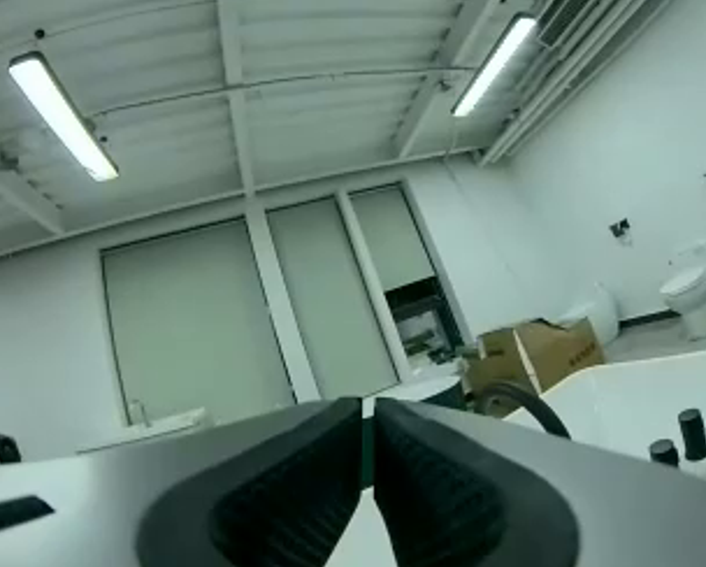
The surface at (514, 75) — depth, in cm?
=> 302.3 cm.
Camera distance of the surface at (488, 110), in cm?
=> 358.2 cm.
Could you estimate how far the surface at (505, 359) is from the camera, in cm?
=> 262.8 cm.
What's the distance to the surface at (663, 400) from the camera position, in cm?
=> 86.2 cm.
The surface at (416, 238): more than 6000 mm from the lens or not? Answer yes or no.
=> No.
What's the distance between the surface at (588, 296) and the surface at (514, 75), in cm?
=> 257.3 cm.
